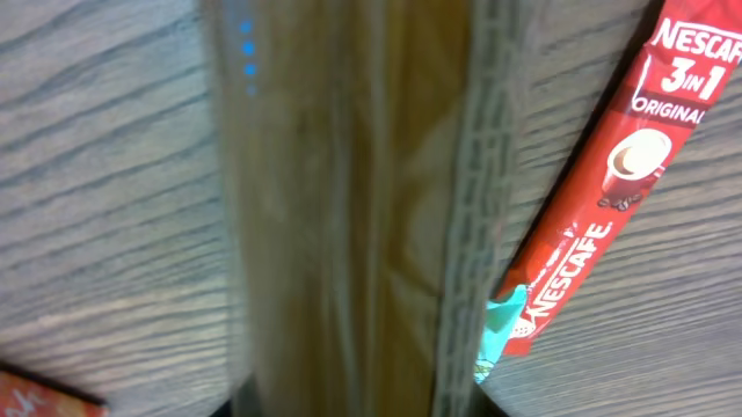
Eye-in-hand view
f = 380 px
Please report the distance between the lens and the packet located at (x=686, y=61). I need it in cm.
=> 10.1 centimetres
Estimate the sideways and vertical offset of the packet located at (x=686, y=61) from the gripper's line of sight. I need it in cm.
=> right 8.6 centimetres, up 6.5 centimetres
